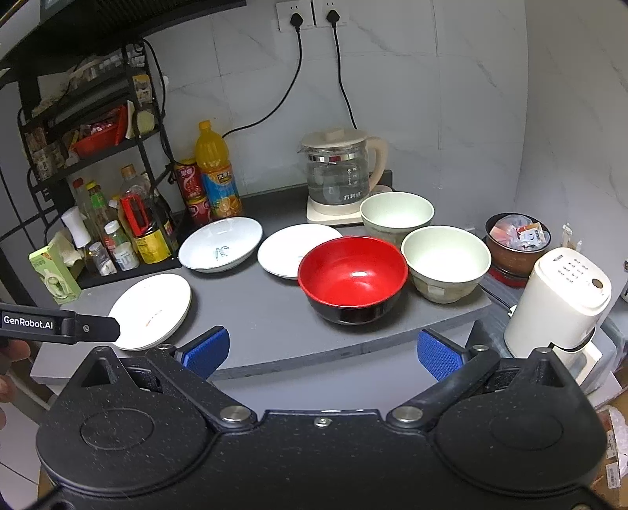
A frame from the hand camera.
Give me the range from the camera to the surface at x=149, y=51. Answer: 47.9 cm or so.
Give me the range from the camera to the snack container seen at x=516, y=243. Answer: 71.8 cm or so.
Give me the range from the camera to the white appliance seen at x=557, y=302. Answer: 42.3 cm or so.
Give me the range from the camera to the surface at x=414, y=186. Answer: 84.6 cm or so.
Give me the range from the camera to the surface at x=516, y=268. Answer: 72.1 cm or so.
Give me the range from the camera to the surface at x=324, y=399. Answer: 51.0 cm or so.
